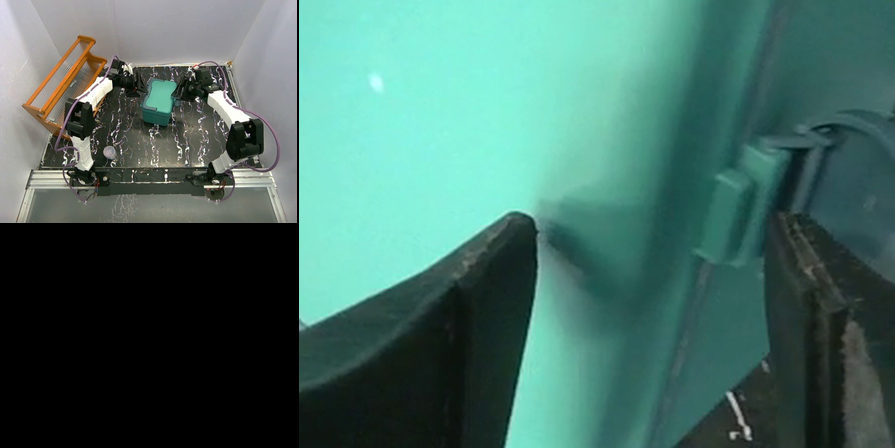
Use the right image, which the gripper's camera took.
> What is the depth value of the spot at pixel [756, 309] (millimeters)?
214 mm.
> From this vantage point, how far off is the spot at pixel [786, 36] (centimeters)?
14.9 cm.
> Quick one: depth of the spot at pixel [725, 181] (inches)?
6.0 in.
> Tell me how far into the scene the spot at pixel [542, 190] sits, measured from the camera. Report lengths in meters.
0.156 m.
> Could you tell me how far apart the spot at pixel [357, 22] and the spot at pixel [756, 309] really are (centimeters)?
12.4 cm.
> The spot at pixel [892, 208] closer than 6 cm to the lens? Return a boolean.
False
